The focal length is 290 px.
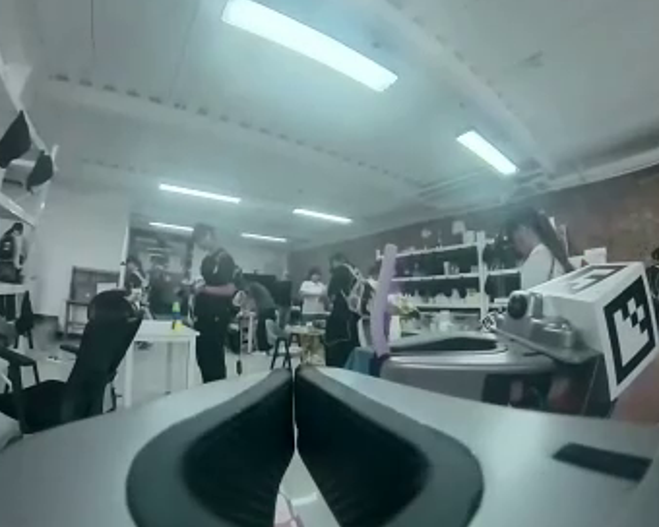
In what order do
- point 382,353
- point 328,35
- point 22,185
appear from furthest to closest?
1. point 22,185
2. point 328,35
3. point 382,353

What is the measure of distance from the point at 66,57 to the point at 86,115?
91.2 centimetres

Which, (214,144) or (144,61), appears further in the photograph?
(214,144)

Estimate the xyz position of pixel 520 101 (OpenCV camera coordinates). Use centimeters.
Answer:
(187.0, -147.2, 234.4)

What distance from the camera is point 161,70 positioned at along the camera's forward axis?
1873 mm

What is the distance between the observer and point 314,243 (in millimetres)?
5107

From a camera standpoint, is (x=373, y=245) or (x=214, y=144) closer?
(x=214, y=144)

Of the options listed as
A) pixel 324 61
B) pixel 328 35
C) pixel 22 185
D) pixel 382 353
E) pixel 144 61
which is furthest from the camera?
pixel 22 185

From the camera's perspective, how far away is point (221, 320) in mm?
2416

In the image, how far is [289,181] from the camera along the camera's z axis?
4.270m

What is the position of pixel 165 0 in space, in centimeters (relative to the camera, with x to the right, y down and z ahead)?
(-99.4, -166.8, 123.8)

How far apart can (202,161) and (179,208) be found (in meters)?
1.175

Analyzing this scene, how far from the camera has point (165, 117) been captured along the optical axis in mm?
2364

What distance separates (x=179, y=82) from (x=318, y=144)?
1722 millimetres

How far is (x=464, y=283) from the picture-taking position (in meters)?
4.131

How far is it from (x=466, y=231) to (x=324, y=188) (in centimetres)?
225.1

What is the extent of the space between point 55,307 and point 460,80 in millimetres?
6120

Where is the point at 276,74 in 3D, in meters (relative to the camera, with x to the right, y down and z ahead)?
(-0.404, -1.553, 2.078)

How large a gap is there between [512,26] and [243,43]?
1935 millimetres

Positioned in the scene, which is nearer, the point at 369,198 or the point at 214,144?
the point at 214,144

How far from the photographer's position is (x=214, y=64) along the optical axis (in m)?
1.904

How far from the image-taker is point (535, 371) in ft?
0.500

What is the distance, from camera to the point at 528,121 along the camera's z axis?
2.635 metres
